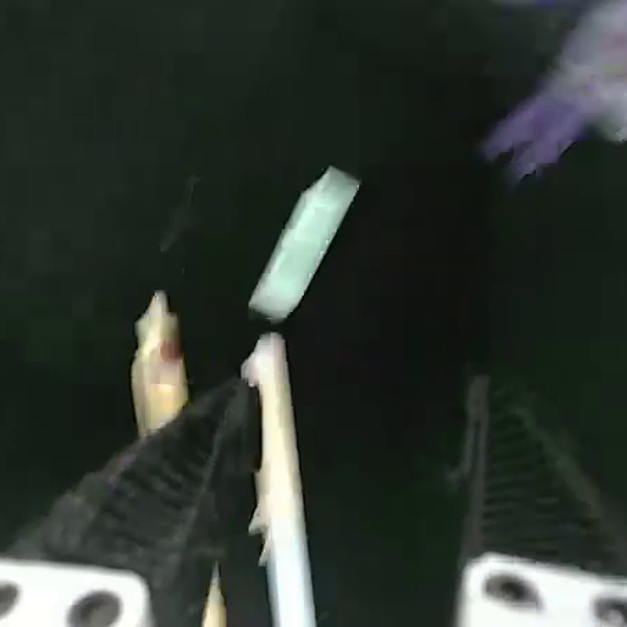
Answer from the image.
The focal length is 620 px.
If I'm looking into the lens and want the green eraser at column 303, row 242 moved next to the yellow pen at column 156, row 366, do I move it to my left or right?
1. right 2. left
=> 1. right
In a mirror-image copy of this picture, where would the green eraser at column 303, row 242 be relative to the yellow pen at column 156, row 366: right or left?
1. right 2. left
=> 2. left
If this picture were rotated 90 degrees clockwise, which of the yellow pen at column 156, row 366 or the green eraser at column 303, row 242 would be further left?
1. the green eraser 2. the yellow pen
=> 2. the yellow pen
